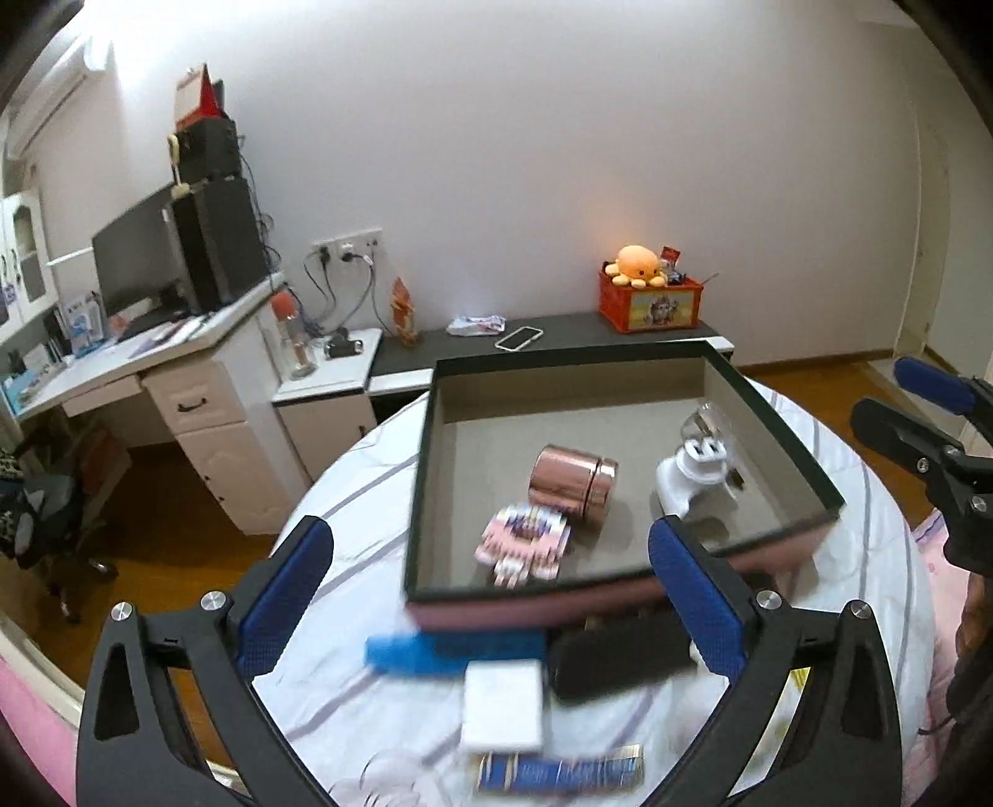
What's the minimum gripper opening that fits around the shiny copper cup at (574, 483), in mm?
52 millimetres

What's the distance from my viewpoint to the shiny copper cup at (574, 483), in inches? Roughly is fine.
Roughly 9 inches.

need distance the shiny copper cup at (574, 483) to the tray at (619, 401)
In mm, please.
158 millimetres

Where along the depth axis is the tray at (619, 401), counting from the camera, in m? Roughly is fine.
It's 0.36 metres away.

